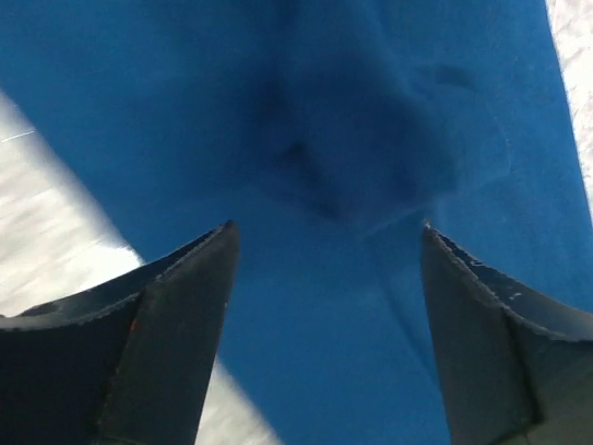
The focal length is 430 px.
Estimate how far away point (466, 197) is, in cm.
23.1
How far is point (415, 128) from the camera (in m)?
0.20
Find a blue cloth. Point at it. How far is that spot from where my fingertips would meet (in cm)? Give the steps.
Where the fingertips would meet: at (327, 236), depth ≈ 14.9 cm
Blue cloth: at (328, 84), depth ≈ 18.7 cm
Ahead = object depth - fingertip depth = 18.7 - 14.9 = 3.8 cm
Right of the fingertips ≈ -0.1 cm
Down from the fingertips ≈ -6.2 cm
Distance = √(ahead² + right² + down²) = √(3.8² + (-0.1)² + (-6.2)²) = 7.3 cm
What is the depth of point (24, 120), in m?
0.17
